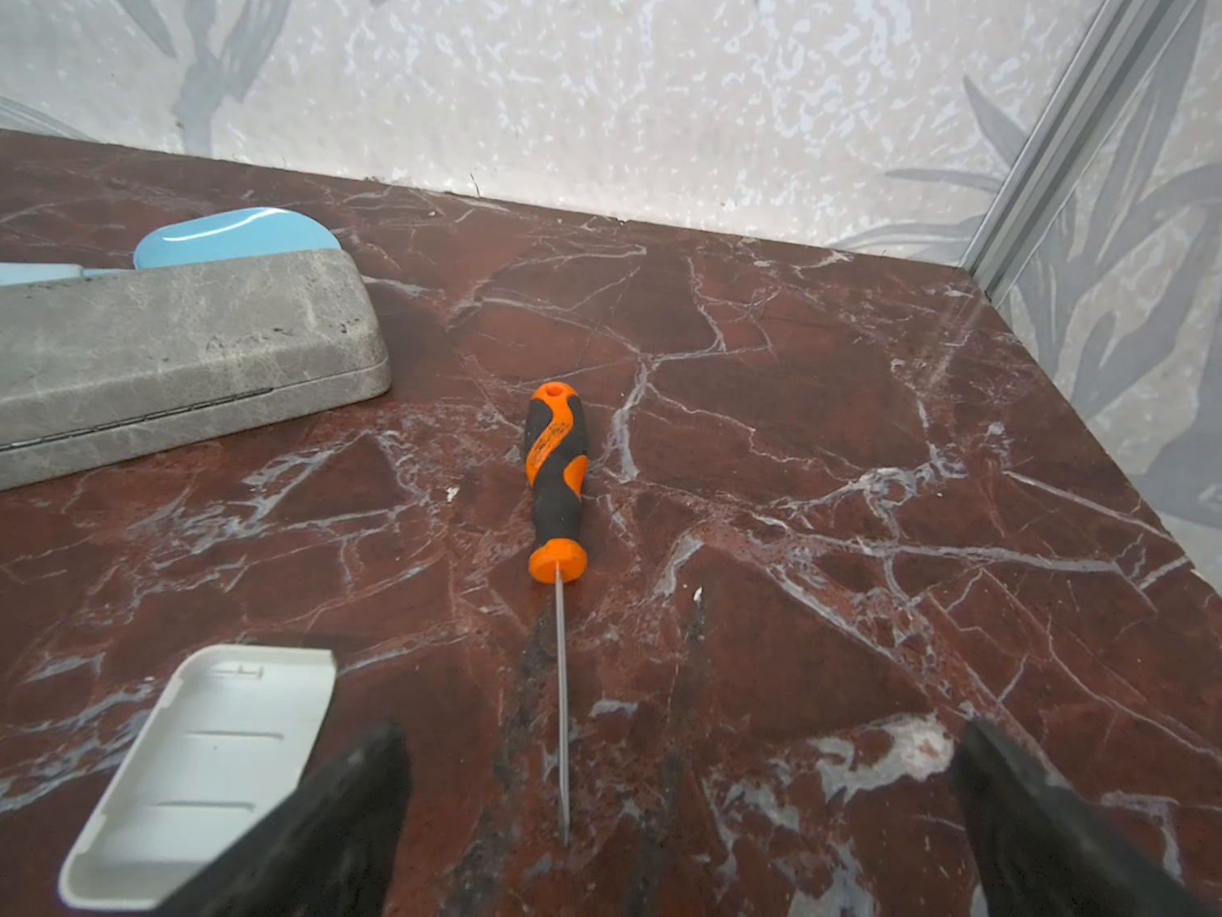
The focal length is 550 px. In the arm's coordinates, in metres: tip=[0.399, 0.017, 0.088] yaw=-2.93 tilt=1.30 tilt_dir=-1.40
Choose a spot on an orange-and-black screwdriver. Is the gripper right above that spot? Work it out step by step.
Orange-and-black screwdriver: at (557, 467)
Spot straight below the gripper: (625, 865)
Error right in the image ≈ -0.034 m
Error up in the image ≈ 0.112 m
Image right, in the arm's axes = (cos(yaw), sin(yaw)) = (cos(-2.93), sin(-2.93)) = (-0.978, -0.210)
Image up, in the arm's axes = (-sin(yaw), cos(yaw)) = (0.210, -0.978)
Move = error right × image right + error up × image up = -0.034 × (-0.978, -0.210) + 0.112 × (0.210, -0.978) = (0.057, -0.102) m
Goal = tip + move = (0.399, 0.017) + (0.057, -0.102) = (0.456, -0.085) m
Distance to move = √(0.057² + (-0.102)²) = 0.117 m
Lined up (within 0.02 m)? 0.117 ≥ 0.02, so no
